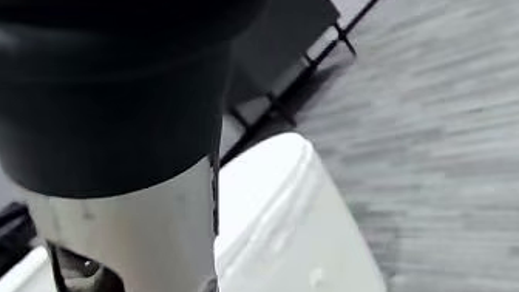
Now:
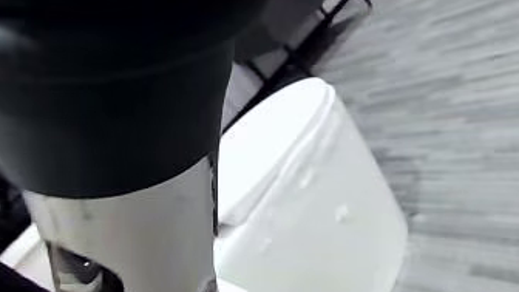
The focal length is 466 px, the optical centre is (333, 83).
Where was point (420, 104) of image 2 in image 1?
[402, 157]
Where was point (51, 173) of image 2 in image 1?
on the gripper
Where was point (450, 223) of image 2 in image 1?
[429, 285]
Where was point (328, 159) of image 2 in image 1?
[303, 219]
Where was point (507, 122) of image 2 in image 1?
[487, 179]
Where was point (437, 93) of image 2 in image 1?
[419, 146]
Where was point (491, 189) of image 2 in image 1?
[471, 249]
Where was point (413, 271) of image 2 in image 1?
out of view
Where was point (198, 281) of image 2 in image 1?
on the gripper
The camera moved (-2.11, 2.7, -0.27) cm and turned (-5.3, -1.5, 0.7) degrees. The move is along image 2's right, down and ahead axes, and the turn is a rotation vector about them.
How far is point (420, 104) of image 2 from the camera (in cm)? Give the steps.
Match in image 1: (402, 157)
Lens distortion: small
With the camera's turn undone = (402, 157) rotated by (5.3, 1.5, -0.7) degrees = (414, 113)
Parallax in y = 113 - 104 = 9 px, too small to triangulate
Estimated depth ~ 145.5 cm
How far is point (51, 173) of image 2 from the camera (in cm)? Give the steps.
Match in image 1: it moves with the camera, so can't triangulate
Estimated depth ~ 4.9 cm
